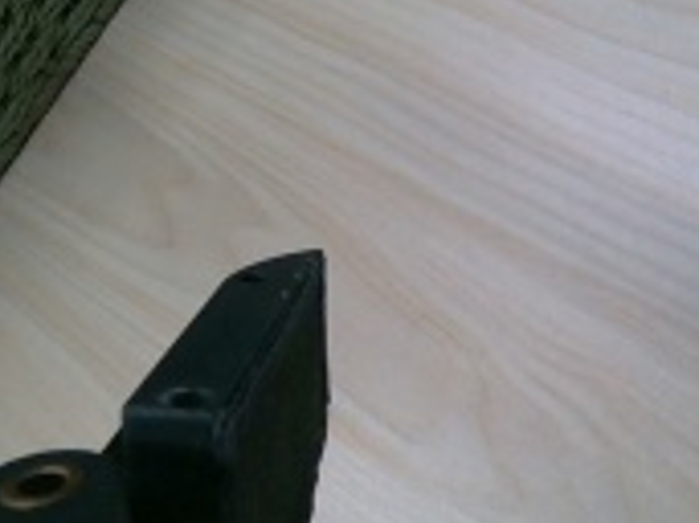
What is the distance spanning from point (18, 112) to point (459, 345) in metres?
0.20

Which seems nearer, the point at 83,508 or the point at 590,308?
the point at 83,508

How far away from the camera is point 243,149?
11.65 inches

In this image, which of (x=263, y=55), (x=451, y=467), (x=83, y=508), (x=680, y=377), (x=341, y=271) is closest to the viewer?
(x=83, y=508)

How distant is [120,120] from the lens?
0.33 m

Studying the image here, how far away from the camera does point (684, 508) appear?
19.0 centimetres

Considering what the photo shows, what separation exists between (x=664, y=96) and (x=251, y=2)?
0.514 ft

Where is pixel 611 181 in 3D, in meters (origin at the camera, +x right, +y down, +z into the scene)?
(0.068, -0.021, 0.225)

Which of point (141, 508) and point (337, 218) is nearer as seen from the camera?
point (141, 508)

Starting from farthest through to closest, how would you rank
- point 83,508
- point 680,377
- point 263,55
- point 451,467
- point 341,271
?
point 263,55 → point 341,271 → point 451,467 → point 680,377 → point 83,508

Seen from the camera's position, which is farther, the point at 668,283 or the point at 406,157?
the point at 406,157

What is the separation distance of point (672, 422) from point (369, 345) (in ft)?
0.28

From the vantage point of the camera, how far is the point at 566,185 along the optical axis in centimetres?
23.1

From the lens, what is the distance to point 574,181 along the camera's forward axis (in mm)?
230

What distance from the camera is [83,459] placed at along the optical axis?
73mm

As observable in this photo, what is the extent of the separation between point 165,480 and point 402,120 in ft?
0.68

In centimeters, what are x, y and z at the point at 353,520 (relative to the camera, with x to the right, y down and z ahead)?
(0.2, 6.7, 23.1)

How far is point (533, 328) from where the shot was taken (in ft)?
0.73

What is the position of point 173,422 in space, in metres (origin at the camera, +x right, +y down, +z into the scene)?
(-0.013, 0.012, 0.070)

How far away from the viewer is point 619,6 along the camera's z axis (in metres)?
0.24

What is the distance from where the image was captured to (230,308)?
8.9 centimetres

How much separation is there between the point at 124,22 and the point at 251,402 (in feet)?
1.00

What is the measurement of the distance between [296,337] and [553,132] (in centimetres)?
16.8
